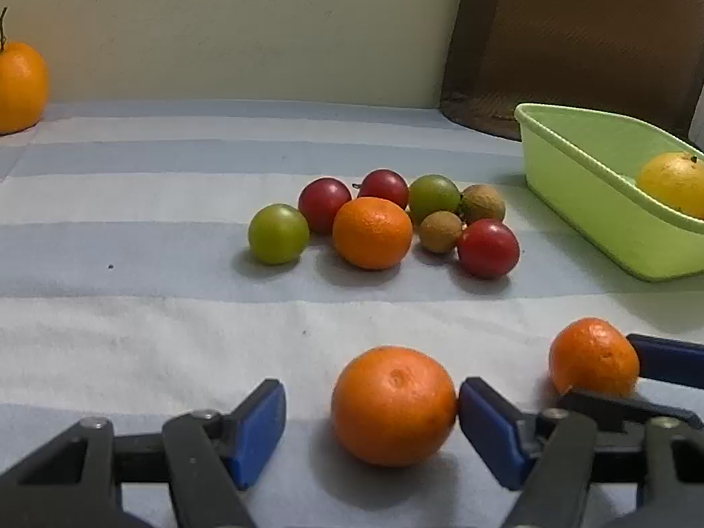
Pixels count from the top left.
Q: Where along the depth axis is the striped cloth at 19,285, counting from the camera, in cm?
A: ~19.1 cm
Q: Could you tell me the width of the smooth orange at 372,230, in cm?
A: ~3.7 cm
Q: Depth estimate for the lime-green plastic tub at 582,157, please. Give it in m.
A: ~0.272 m
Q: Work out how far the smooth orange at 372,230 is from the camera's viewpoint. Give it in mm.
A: ~229 mm
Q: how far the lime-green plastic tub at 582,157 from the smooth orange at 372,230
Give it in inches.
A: ~5.4 in
